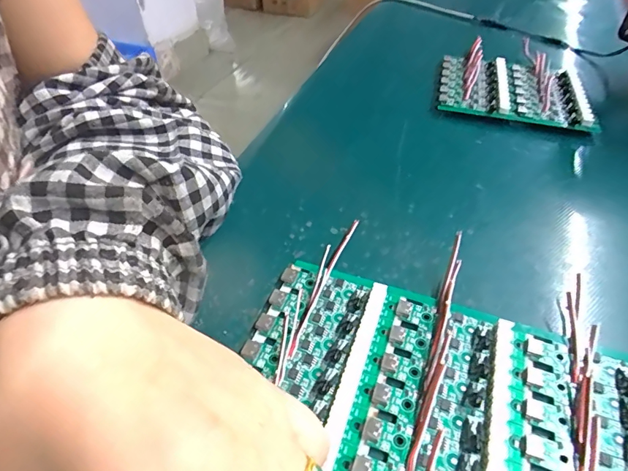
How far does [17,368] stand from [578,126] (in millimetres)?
375

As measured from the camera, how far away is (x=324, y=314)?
8.68 inches

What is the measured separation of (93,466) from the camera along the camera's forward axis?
0.342 feet

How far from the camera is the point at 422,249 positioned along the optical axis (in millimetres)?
254

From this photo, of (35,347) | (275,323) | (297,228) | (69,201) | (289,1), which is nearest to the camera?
(35,347)

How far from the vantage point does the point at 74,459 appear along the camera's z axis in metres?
0.106

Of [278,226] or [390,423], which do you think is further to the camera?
[278,226]

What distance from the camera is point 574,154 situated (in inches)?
12.96

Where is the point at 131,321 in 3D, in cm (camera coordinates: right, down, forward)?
(-5.9, 2.8, 14.1)

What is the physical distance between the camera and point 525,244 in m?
0.261

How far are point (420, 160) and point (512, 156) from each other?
2.77 inches

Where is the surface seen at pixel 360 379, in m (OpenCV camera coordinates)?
(0.021, 0.065, 0.196)

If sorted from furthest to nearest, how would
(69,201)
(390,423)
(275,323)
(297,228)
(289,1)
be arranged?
1. (289,1)
2. (297,228)
3. (275,323)
4. (390,423)
5. (69,201)

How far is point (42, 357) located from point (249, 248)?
0.143m

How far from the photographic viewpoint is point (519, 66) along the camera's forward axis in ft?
1.317

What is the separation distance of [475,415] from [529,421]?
23mm

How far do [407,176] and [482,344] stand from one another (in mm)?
133

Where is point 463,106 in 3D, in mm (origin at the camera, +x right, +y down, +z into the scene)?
(122, -106, 354)

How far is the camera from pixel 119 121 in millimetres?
238

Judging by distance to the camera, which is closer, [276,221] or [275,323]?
[275,323]

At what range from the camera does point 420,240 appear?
10.20 inches

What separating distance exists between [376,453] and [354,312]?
2.58 inches

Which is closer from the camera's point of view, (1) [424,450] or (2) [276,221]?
(1) [424,450]
